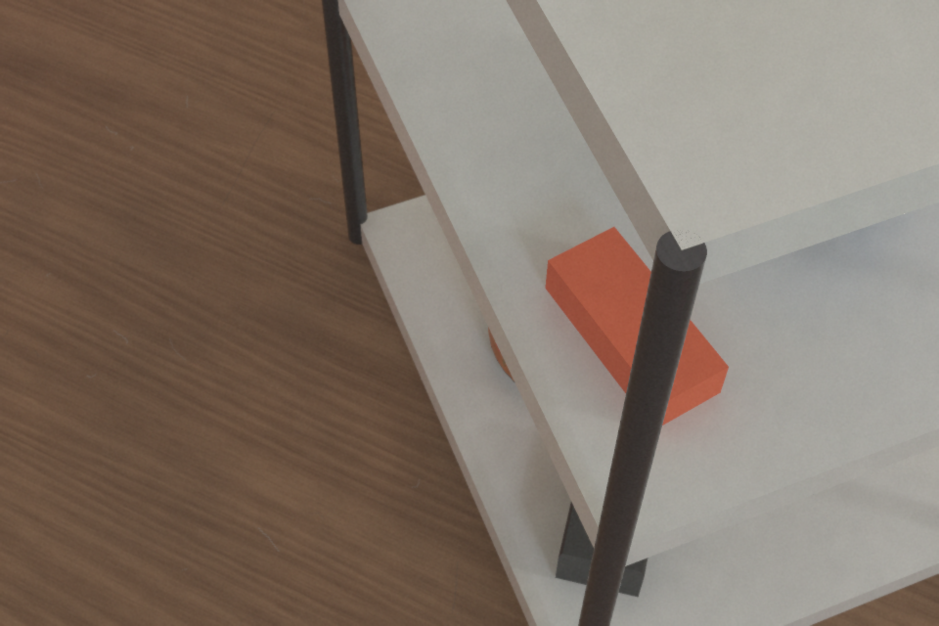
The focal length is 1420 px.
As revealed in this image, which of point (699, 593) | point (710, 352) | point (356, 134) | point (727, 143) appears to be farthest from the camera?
point (356, 134)

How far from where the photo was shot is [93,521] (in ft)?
1.816

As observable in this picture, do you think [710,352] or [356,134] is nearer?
[710,352]

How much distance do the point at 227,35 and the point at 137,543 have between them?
0.265 meters

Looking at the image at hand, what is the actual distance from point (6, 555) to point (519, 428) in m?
0.205

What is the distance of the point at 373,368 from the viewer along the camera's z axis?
0.591 m

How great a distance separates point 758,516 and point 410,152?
20.0 cm

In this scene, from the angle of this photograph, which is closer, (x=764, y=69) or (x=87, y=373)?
(x=764, y=69)

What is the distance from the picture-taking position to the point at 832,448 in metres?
0.397

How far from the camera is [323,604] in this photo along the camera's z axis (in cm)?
53.6

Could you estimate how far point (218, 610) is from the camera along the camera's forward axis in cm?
53.5

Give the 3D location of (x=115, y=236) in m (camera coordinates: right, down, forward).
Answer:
(-0.156, -0.034, 0.626)

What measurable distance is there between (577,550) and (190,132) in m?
0.281

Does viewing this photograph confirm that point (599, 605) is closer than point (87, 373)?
Yes

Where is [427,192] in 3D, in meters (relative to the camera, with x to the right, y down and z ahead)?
(-0.013, -0.039, 0.457)

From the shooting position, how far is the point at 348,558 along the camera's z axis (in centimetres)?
54.6

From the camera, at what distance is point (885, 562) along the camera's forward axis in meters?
0.531

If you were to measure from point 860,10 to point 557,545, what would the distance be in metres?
0.289

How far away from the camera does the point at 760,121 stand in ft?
0.904

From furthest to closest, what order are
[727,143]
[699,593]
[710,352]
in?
1. [699,593]
2. [710,352]
3. [727,143]

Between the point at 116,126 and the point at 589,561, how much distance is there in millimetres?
311

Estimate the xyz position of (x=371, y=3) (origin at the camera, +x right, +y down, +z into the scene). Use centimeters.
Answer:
(-3.4, -10.6, 48.7)

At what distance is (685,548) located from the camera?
0.534 m
